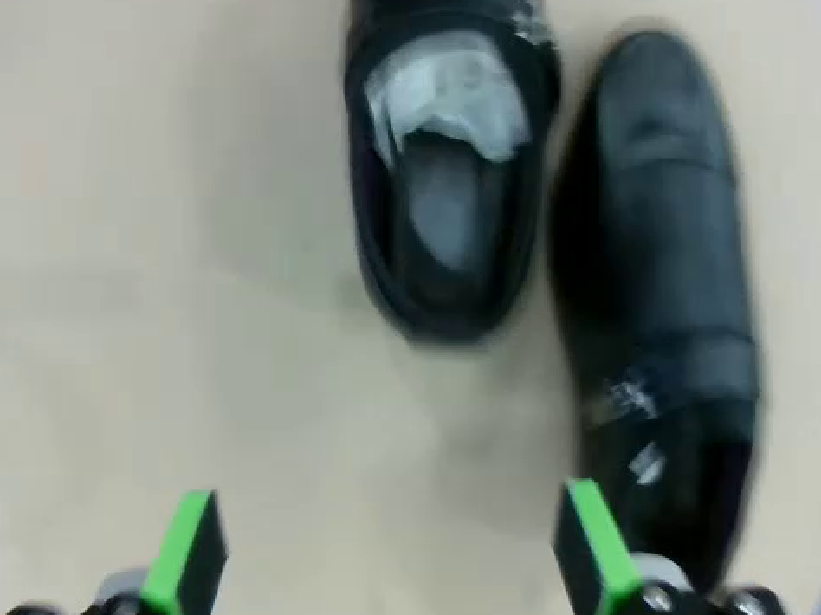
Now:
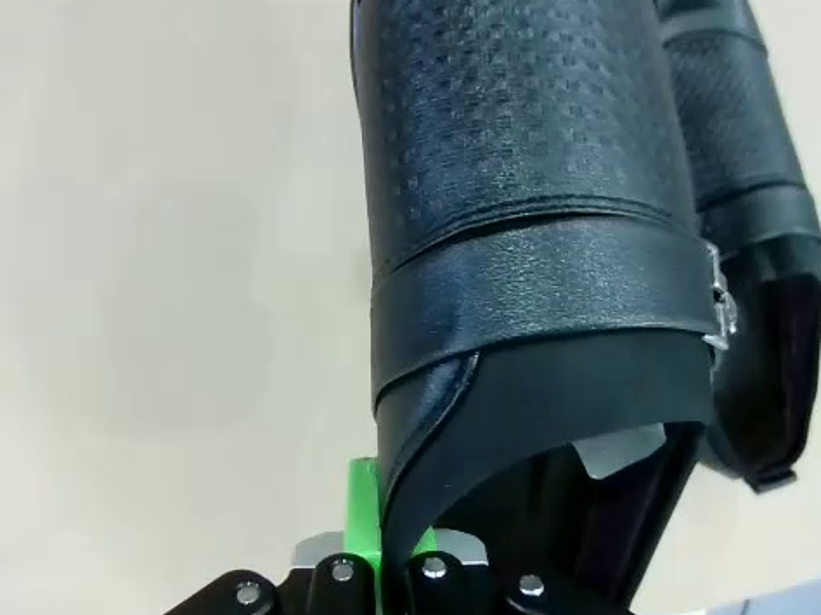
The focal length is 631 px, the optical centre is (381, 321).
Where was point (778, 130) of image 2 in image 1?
[733, 272]
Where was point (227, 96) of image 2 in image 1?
[193, 180]
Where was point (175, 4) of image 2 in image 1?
[152, 82]
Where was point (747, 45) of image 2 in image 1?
[716, 180]
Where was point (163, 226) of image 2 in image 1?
[125, 297]
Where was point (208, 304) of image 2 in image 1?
[161, 376]
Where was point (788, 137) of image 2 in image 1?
[744, 279]
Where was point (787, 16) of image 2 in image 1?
[771, 138]
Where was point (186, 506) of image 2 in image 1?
[129, 556]
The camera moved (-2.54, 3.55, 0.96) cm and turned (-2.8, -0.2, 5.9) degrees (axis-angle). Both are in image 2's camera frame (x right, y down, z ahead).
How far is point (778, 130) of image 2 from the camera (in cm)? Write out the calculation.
In image 1: (733, 272)
Lens distortion: too large to triangulate
Estimated depth: about 22.9 cm
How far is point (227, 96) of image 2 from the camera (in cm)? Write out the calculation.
In image 1: (193, 180)
Lens distortion: too large to triangulate
Estimated depth: about 29.2 cm
